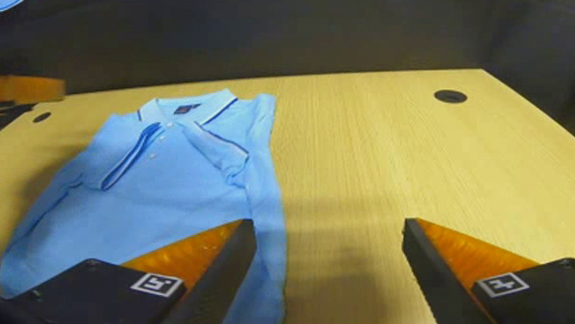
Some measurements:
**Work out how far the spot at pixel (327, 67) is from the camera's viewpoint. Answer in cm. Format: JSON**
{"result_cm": 54.6}

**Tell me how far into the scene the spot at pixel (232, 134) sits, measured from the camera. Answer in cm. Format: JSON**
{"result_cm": 38.5}

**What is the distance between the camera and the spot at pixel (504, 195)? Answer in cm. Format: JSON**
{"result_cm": 22.6}

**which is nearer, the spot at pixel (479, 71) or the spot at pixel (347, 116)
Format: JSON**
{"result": "spot at pixel (347, 116)"}

